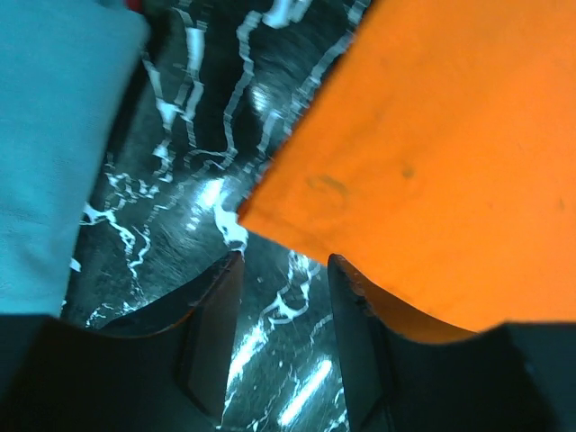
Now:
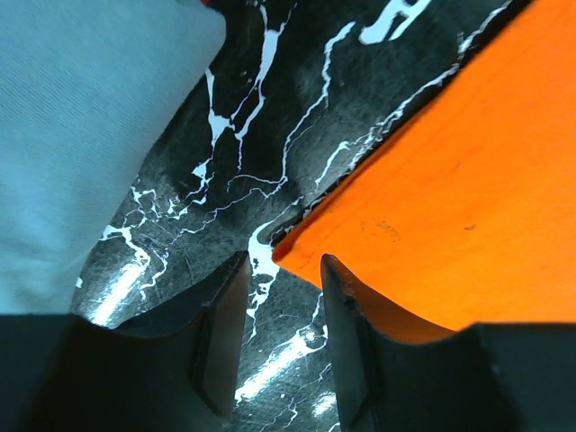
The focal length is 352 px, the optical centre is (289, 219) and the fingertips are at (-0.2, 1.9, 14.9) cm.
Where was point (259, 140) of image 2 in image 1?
[205, 120]
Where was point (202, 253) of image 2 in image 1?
[178, 227]
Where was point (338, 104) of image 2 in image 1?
[262, 80]
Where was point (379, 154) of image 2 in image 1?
[309, 117]
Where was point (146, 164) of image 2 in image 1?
[115, 152]
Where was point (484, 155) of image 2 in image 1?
[399, 105]
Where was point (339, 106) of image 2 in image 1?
[263, 82]
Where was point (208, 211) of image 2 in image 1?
[175, 187]
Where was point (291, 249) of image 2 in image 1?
[252, 212]
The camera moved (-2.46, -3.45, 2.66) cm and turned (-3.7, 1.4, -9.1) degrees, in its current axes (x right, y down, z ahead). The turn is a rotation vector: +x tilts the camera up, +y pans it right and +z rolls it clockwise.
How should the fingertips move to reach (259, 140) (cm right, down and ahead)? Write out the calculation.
Same point in image 1: (205, 120)
Lens distortion: small
Without the rotation = (205, 120) rotated by (3.7, -1.4, 9.1) degrees = (213, 81)
Parallax in y = 81 - 140 = -59 px
Pixels from centre = 81 - 219 = -138 px
Depth = (focal length * move down - pixels from centre * move ahead) / parallax = (352 * (-3.45) - (-138) * 2.66) / (-59) = (-1214.4 - (-367.08)) / (-59) = -847.32 / (-59) = 14.4 cm
Right of the camera = (x - centre x) * depth / focal length = (259 - 289) * 14.4 / 352 = -1.2 cm
Down from the camera = (y - centre y) * depth / focal length = (140 - 219) * 14.4 / 352 = -3.2 cm
From the fingertips = (right, down, depth) - fingertips = (-1.2, -3.2, 14.4) - (-0.2, 1.9, 14.9) = (-1.0, -5.1, -0.5) cm
Between the fingers? no
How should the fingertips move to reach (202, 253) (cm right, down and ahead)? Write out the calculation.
Same point in image 1: (178, 227)
Lens distortion: small
Without the rotation = (178, 227) rotated by (3.7, -1.4, 9.1) degrees = (170, 186)
Parallax in y = 186 - 253 = -67 px
Pixels from centre = 186 - 219 = -33 px
Depth = (focal length * move down - pixels from centre * move ahead) / parallax = (352 * (-3.45) - (-33) * 2.66) / (-67) = (-1214.4 - (-87.78)) / (-67) = -1126.62 / (-67) = 16.8 cm
Right of the camera = (x - centre x) * depth / focal length = (202 - 289) * 16.8 / 352 = -4.2 cm
Down from the camera = (y - centre y) * depth / focal length = (253 - 219) * 16.8 / 352 = 1.6 cm
From the fingertips = (right, down, depth) - fingertips = (-4.2, 1.6, 16.8) - (-0.2, 1.9, 14.9) = (-4.0, -0.3, 1.9) cm
Between the fingers? maybe
